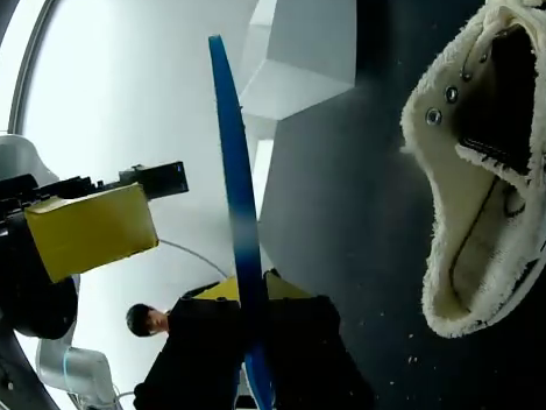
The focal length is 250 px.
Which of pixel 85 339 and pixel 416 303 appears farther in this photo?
pixel 85 339

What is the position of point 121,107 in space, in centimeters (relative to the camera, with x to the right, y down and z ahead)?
(-96.4, -61.2, 126.8)

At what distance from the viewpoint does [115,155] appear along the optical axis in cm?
133.5

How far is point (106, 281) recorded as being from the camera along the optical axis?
147.7 cm

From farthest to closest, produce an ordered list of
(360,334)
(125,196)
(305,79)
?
(305,79) > (360,334) > (125,196)

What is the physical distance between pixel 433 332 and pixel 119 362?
2.451 metres

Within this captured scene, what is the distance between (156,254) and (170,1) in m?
1.791

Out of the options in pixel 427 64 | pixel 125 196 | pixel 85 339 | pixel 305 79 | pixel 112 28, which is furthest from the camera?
pixel 85 339

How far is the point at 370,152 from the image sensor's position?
289mm

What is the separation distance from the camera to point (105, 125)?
1.264m

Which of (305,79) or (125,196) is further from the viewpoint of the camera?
(305,79)

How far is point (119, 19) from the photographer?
1.077m

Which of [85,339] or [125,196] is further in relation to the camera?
[85,339]

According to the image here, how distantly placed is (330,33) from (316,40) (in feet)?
0.104

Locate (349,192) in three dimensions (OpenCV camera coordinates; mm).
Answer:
(106, -16, 327)

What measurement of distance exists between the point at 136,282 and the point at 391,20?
6.353ft

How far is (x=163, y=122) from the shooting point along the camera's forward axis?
1.373 m

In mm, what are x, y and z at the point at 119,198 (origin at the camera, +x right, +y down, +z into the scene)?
(-67, -2, 92)

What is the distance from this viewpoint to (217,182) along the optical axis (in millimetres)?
1559

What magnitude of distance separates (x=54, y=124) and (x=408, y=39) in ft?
6.439

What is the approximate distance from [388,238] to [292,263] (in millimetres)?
269

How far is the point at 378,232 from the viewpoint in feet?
0.858

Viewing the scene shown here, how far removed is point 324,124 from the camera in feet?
1.369
